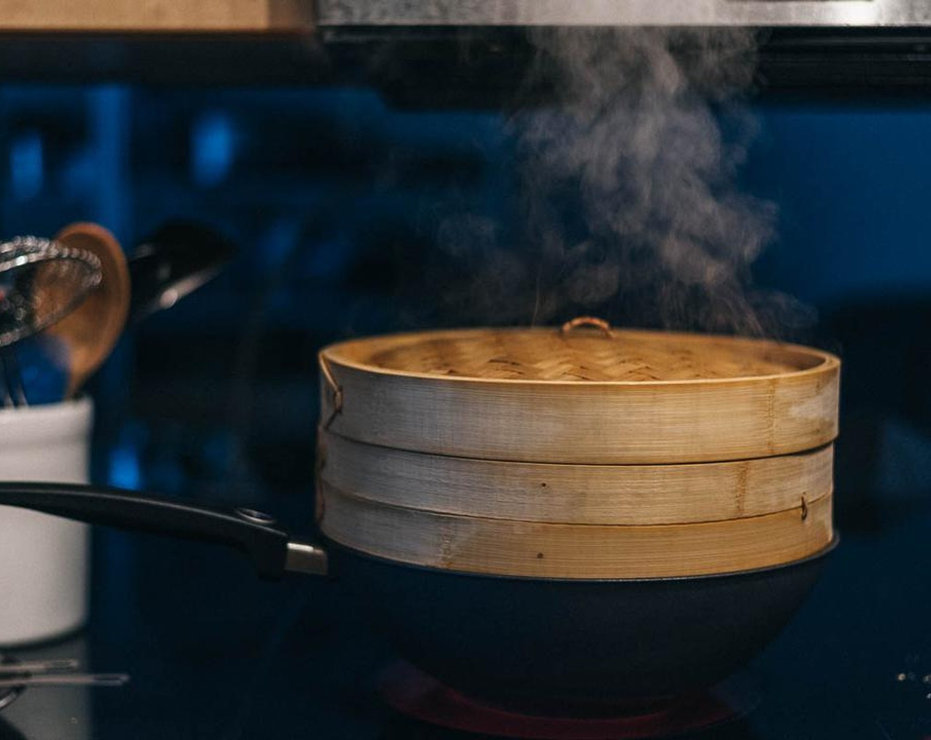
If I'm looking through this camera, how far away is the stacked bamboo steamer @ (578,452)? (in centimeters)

78.7 centimeters

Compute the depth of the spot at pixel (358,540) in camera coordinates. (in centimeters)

83.6 centimeters

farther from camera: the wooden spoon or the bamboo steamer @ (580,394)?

the wooden spoon

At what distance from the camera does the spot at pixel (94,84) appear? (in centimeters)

118.0 centimeters

